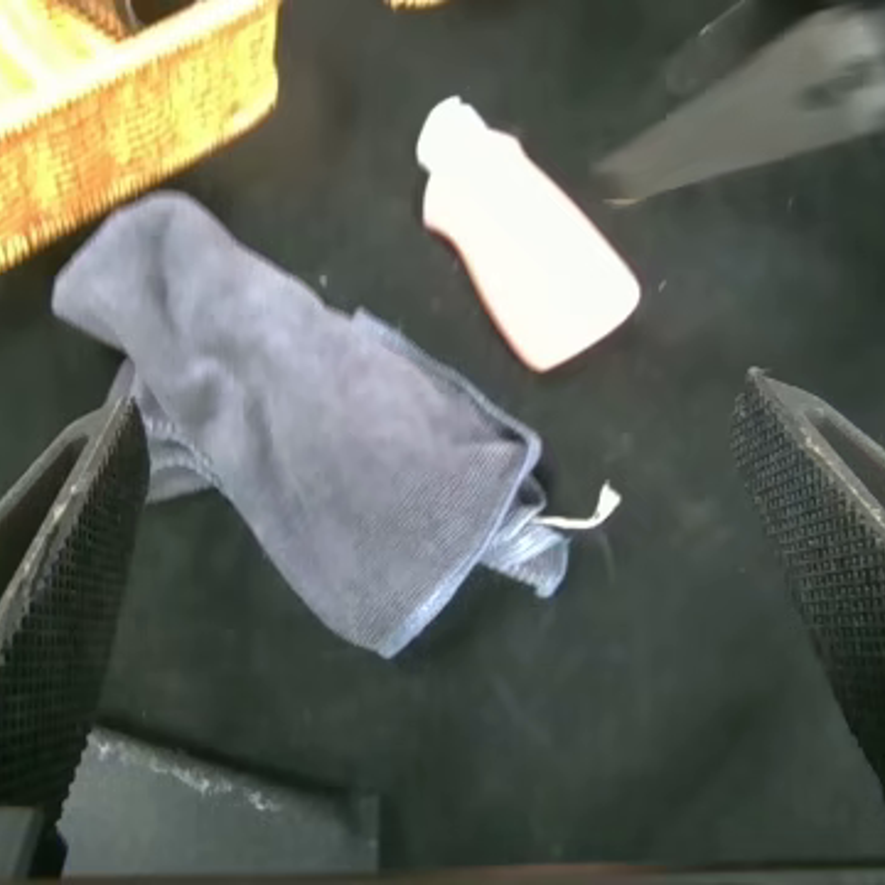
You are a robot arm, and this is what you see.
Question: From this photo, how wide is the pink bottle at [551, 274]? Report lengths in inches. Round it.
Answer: 2 inches.

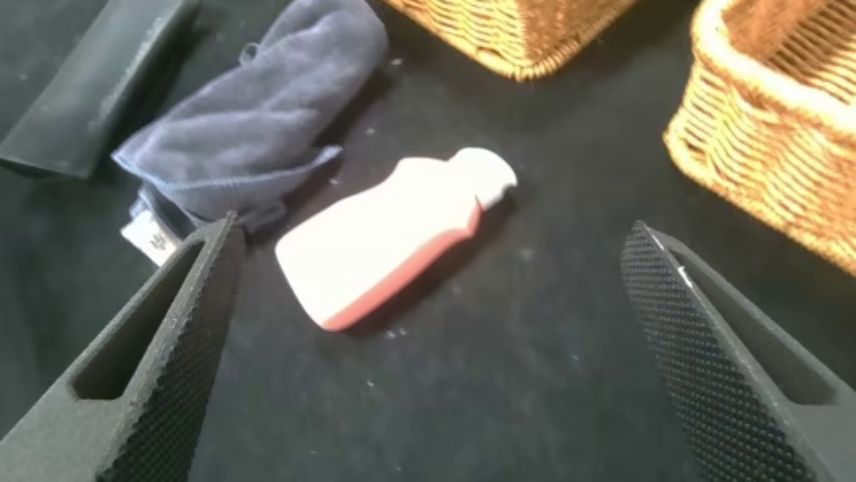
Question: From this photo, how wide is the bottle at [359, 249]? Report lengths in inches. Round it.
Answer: 2 inches.

